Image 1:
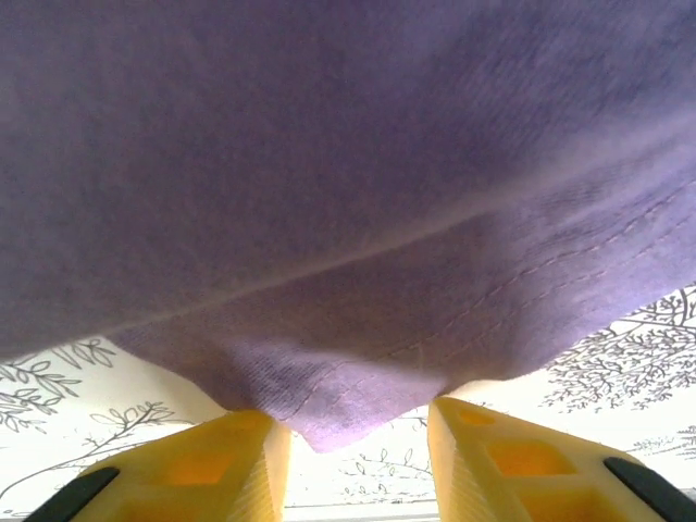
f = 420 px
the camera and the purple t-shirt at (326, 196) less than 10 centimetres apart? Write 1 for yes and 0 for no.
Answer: 1
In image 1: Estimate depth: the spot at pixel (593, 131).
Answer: 5.4 centimetres
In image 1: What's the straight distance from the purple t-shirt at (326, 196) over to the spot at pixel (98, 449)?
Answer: 8.7 centimetres
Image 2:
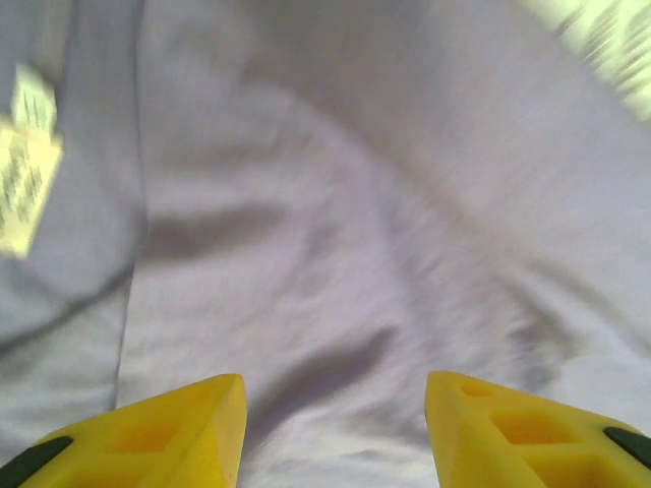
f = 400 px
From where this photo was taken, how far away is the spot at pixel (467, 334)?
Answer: 20.2 centimetres
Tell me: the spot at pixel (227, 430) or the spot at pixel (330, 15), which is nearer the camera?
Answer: The spot at pixel (227, 430)
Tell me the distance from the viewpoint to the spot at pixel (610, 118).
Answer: 18.0 centimetres
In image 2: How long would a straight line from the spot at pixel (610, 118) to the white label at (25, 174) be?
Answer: 23.5 centimetres
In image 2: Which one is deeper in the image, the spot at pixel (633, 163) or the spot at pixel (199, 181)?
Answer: The spot at pixel (633, 163)
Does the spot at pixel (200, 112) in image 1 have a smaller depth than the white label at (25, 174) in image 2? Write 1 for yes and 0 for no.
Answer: 1
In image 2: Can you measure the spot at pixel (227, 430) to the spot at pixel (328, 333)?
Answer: 10.0 centimetres
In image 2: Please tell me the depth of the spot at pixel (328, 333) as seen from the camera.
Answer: 17.7 centimetres
